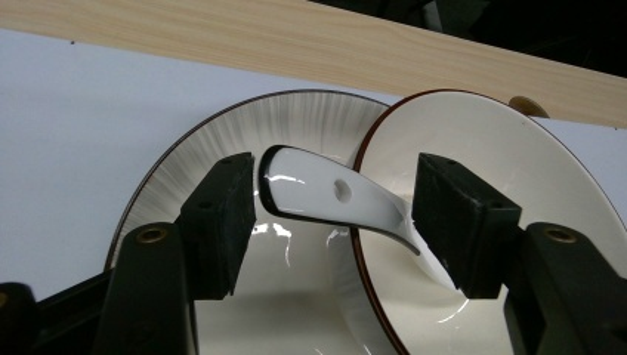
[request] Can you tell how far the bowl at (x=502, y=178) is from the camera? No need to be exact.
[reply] 14 cm.
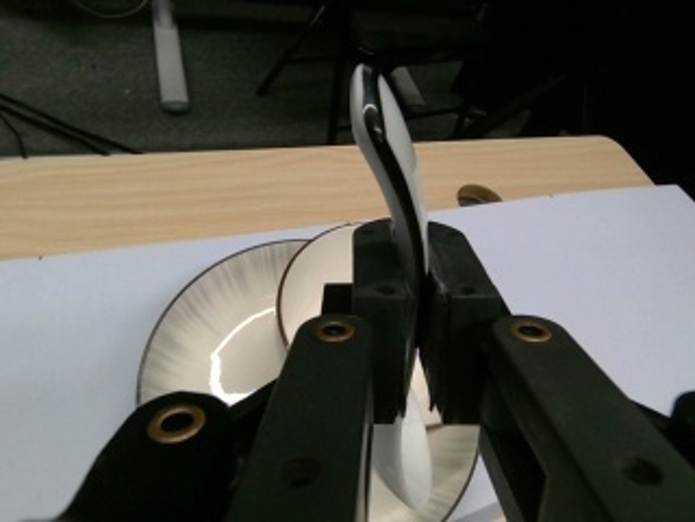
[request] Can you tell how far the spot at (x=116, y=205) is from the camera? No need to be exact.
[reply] 35 cm.
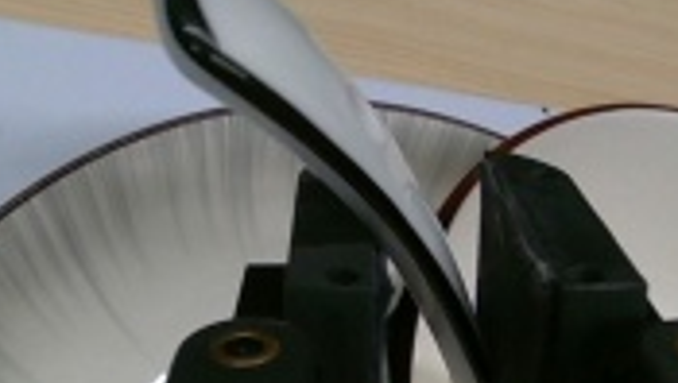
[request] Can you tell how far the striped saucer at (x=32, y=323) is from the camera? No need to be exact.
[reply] 14 cm.
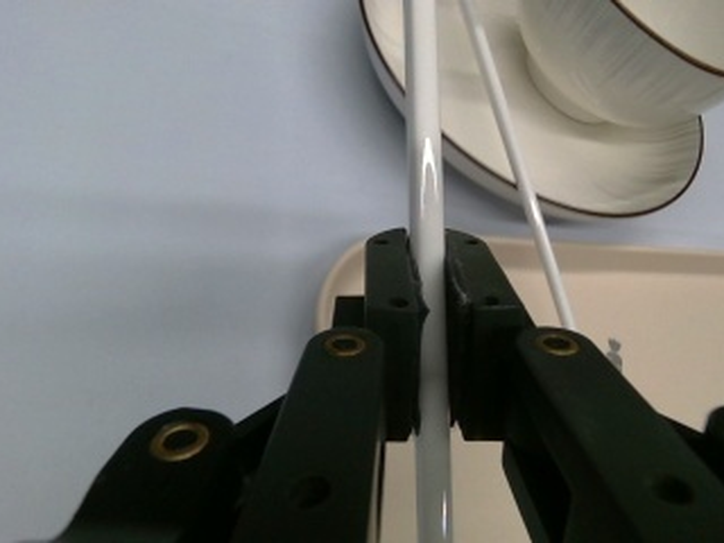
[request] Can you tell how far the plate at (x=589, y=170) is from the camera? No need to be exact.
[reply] 23 cm.
